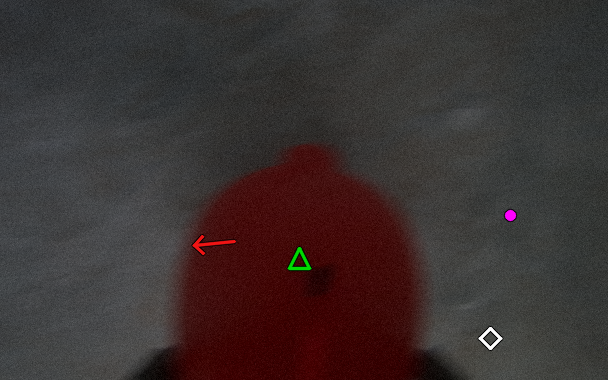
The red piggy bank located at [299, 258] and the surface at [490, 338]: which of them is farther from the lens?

the surface at [490, 338]

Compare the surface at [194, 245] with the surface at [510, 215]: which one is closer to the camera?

the surface at [194, 245]

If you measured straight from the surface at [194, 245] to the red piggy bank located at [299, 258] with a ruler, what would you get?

1.6 inches

